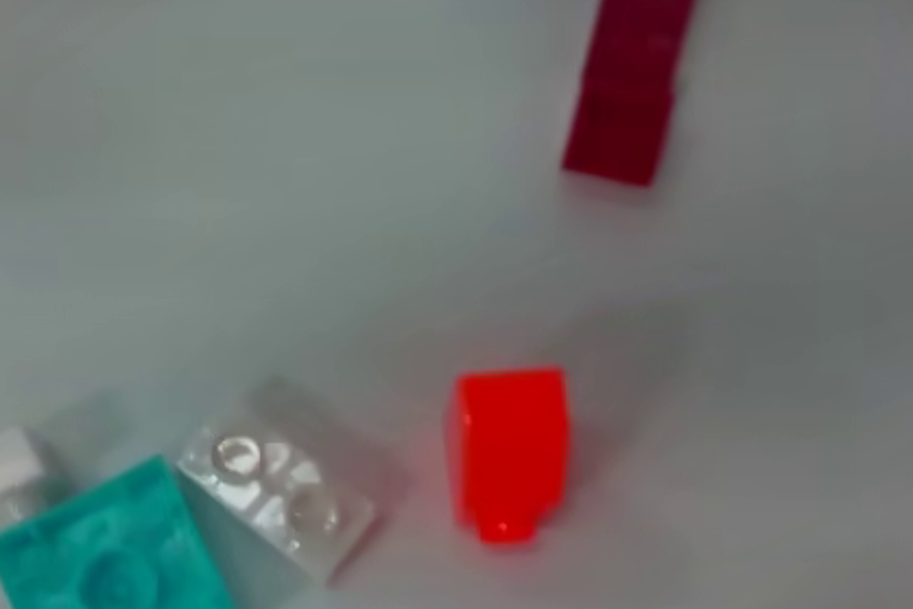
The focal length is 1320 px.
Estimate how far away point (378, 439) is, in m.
0.225
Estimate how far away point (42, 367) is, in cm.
23.0
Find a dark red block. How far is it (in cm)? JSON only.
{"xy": [638, 42], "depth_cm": 23.2}
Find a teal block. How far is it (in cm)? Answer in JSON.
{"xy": [119, 583], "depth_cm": 21.3}
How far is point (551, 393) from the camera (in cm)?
20.0
